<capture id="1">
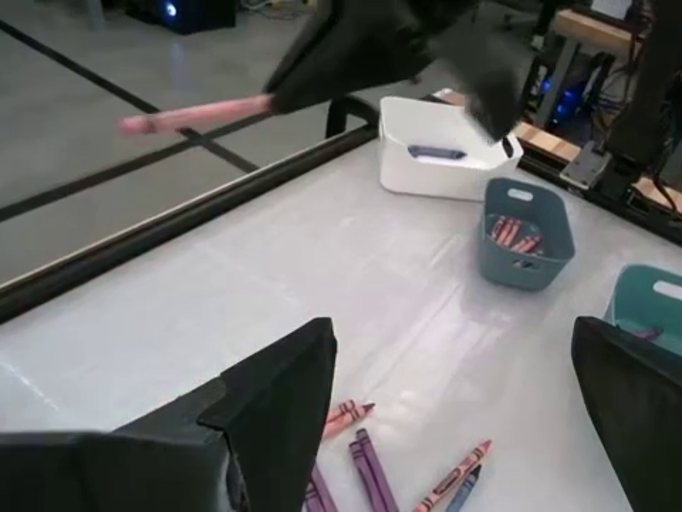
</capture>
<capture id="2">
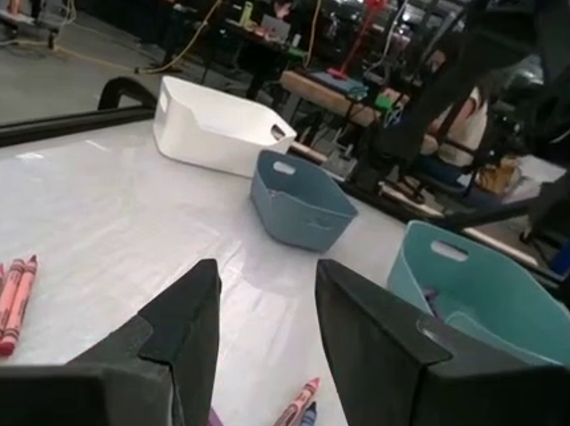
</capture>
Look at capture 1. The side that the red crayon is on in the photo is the right.
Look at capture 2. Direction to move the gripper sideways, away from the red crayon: right.
